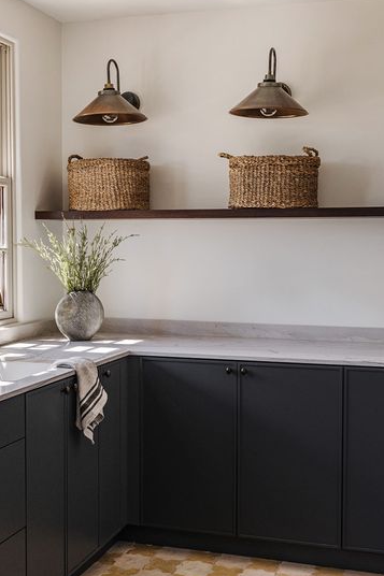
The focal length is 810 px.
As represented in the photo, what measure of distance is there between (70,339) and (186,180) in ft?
3.38

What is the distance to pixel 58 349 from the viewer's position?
368 cm

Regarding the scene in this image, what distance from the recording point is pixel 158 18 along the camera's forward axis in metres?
4.19

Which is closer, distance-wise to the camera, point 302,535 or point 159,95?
point 302,535

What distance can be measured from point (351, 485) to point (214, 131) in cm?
188

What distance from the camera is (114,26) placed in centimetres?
427

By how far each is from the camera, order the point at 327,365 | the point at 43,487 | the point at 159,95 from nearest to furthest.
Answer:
the point at 43,487, the point at 327,365, the point at 159,95

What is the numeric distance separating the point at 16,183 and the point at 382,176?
1796 mm

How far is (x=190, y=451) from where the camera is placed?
360 centimetres

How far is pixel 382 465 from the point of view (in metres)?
3.38

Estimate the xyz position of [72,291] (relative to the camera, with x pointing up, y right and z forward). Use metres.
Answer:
(-0.02, -0.59, 3.95)

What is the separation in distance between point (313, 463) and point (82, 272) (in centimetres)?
144

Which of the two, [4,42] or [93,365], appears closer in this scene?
[93,365]

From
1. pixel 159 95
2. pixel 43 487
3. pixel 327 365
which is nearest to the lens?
pixel 43 487

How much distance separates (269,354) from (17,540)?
135 centimetres

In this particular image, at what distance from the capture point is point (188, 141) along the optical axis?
4.20 metres

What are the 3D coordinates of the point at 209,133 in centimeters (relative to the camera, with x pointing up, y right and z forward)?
(80, 9, 416)

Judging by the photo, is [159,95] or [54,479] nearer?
[54,479]

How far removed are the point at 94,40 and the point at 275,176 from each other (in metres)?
1.34

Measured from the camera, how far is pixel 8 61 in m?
3.91

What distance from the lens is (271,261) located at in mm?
4092

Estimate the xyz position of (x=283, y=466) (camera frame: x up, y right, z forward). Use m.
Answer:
(-0.77, 0.39, 3.49)

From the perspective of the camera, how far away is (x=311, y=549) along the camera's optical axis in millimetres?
3515
